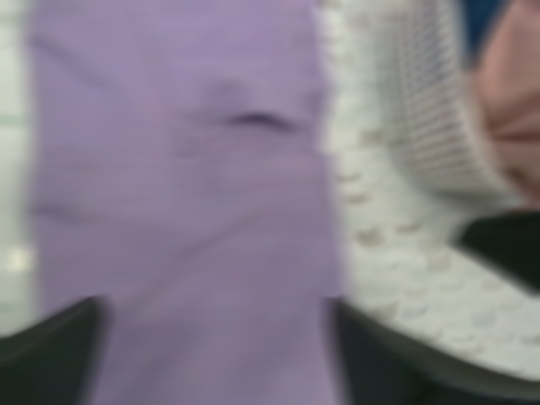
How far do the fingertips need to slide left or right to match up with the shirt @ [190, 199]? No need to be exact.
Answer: left by 2 centimeters
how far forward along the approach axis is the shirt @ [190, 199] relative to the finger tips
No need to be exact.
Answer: ~12 centimeters
